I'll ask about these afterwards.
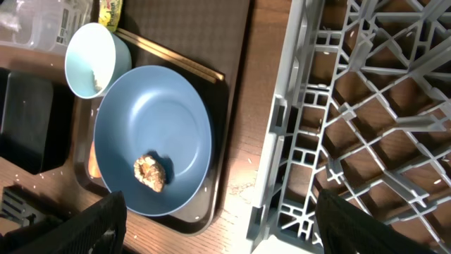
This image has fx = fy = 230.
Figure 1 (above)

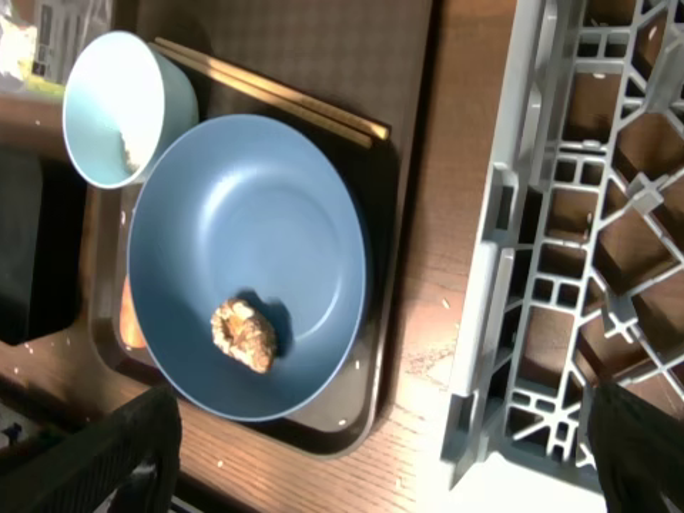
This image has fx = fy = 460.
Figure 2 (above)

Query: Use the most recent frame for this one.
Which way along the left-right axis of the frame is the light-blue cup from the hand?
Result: left
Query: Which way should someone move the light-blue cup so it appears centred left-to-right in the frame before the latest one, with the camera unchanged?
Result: right
